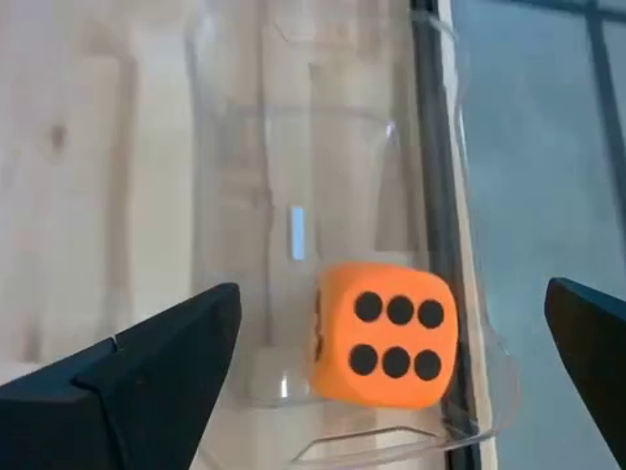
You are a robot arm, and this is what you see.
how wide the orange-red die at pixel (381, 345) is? Something like 82 mm.
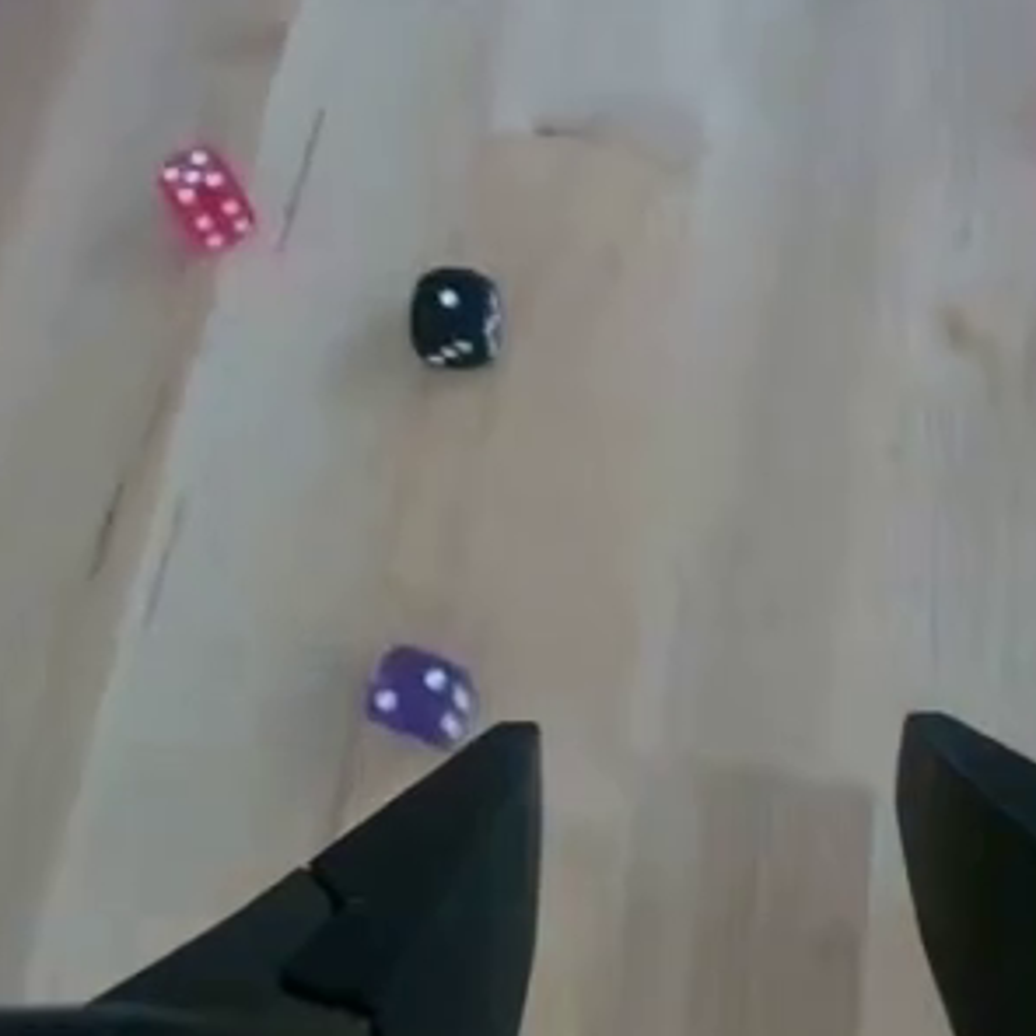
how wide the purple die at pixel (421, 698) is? Something like 18 mm.
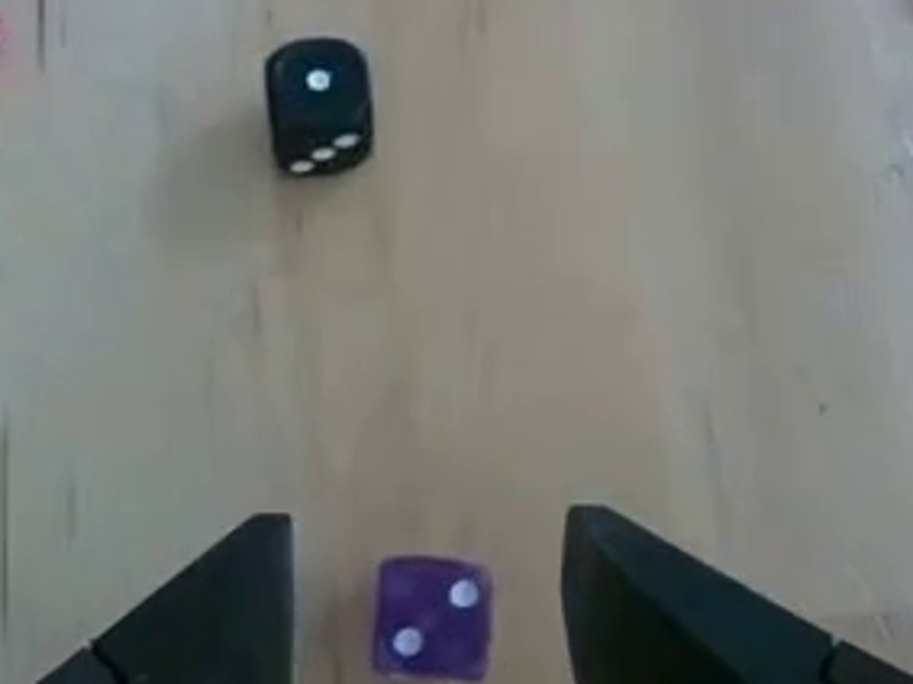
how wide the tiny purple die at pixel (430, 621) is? Something like 13 mm.
